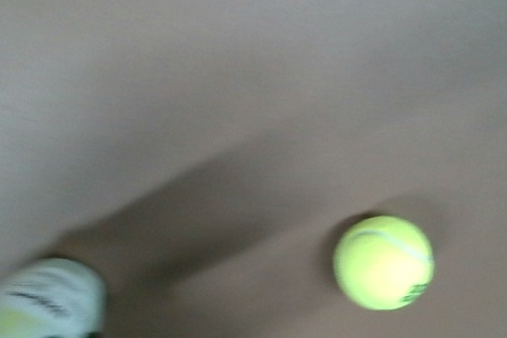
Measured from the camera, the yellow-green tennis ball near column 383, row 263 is 0.299 meters away.
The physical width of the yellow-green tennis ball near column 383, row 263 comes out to 0.072 meters.
